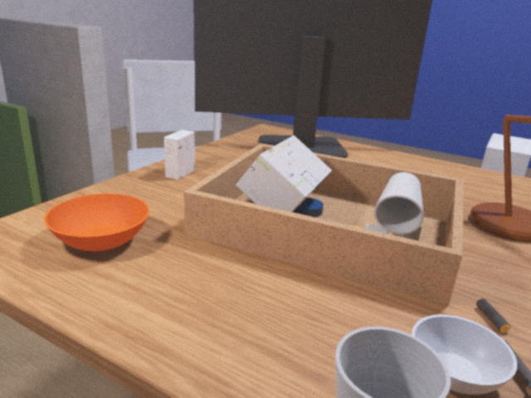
When you look at this picture and think about how far things are from the camera, which would you say is nearer, the battery at (493, 315) or the cap at (310, 207)? The battery
Which one is deeper in the image, pixel (504, 254) or pixel (217, 16)? Pixel (217, 16)
Farther one, the bowl at (97, 220) or pixel (474, 115)? Pixel (474, 115)
The battery at (493, 315) is how far from the bowl at (97, 220)? In centimetres, please. 58.6 cm
Hey, which is nearer the camera, pixel (359, 238) or pixel (445, 1)? Pixel (359, 238)
